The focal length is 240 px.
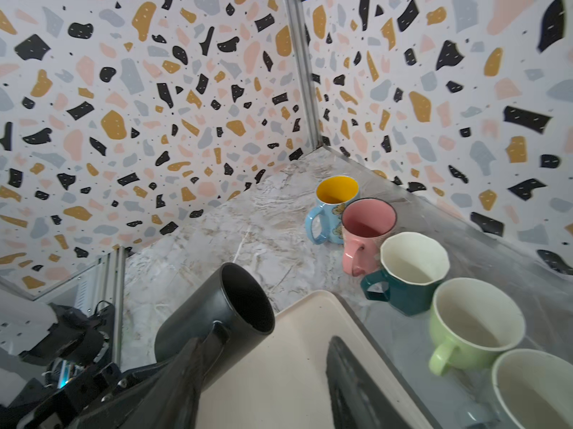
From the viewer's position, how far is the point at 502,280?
0.420 m

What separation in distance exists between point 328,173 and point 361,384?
680mm

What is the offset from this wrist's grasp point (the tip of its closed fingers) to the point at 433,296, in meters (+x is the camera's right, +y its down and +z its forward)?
(0.192, 0.047, 0.227)

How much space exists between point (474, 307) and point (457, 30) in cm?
37.5

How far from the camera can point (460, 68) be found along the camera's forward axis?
1.331ft

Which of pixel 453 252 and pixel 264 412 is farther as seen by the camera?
pixel 453 252

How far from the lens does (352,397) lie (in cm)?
7.1

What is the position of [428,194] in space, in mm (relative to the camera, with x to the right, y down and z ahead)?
(320, -43, 583)

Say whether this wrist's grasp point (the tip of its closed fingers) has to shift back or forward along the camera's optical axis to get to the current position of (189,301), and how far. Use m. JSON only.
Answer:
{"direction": "forward", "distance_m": 0.141}

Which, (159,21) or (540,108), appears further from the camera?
(159,21)

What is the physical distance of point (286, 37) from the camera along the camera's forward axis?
67.2 centimetres

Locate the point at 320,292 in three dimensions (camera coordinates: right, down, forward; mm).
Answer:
(61, 136, 460)

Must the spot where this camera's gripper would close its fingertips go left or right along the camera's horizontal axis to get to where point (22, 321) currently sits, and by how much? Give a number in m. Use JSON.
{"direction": "left", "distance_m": 0.395}

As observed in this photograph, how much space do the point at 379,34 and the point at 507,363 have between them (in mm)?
524

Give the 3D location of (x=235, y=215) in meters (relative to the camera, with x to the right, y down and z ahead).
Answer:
(-0.152, 0.002, 0.695)

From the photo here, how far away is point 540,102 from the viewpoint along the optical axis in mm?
349

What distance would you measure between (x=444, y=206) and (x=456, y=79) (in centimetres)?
24.4

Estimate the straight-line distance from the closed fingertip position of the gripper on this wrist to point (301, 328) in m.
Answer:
0.366

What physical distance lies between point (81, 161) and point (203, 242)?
36.7 centimetres

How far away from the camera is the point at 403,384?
35.3cm

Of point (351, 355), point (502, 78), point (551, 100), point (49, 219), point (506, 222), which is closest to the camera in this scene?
point (351, 355)

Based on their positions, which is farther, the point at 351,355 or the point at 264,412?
the point at 264,412

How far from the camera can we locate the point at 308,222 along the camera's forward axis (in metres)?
0.479

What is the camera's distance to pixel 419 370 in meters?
0.360

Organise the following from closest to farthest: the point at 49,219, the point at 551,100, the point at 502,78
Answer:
the point at 551,100, the point at 502,78, the point at 49,219

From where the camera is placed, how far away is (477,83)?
39.7 centimetres

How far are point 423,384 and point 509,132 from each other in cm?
36.8
